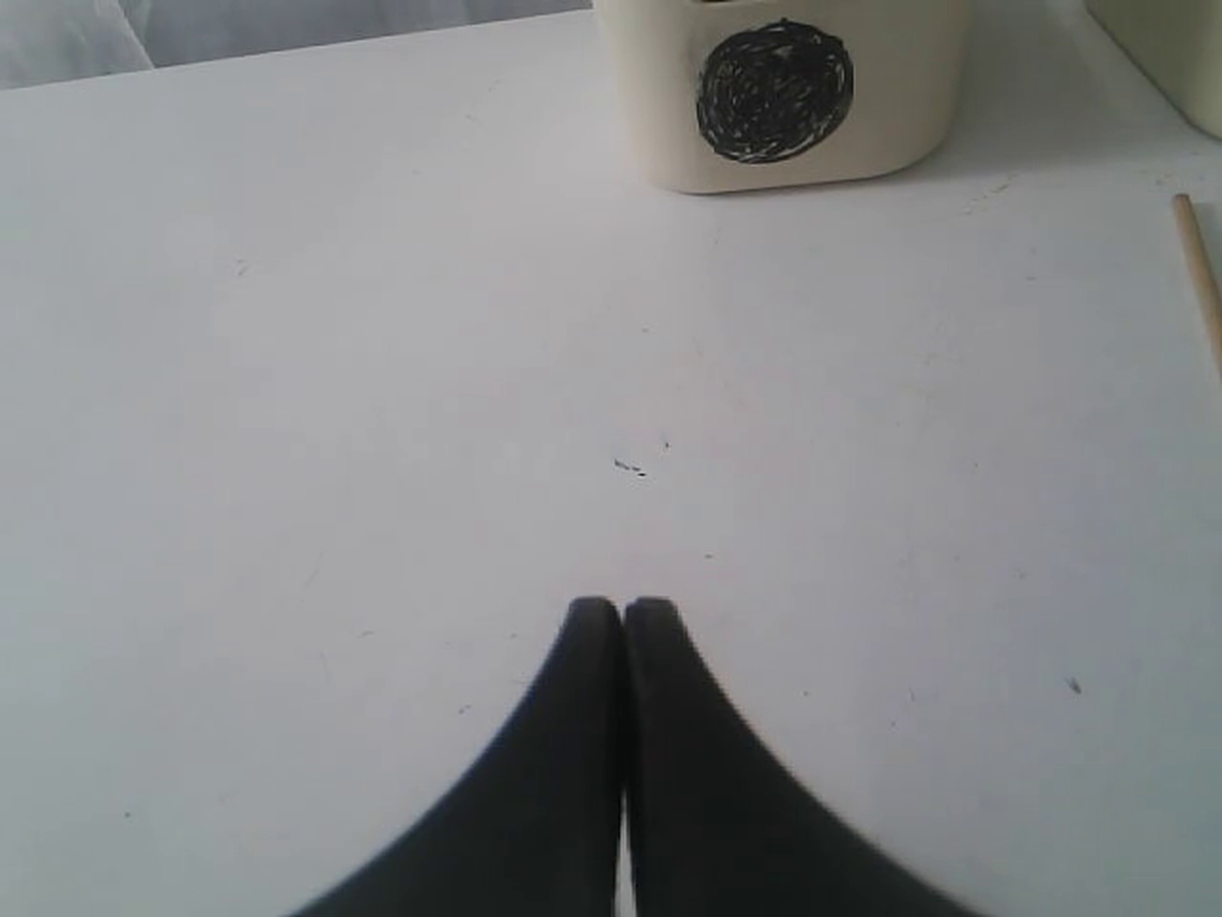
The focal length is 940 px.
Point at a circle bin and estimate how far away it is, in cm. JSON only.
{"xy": [774, 98], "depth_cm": 39.0}
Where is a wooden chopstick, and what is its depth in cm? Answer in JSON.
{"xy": [1201, 277], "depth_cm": 34.7}
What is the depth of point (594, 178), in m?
0.481
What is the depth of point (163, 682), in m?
0.284
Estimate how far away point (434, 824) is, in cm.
7.1
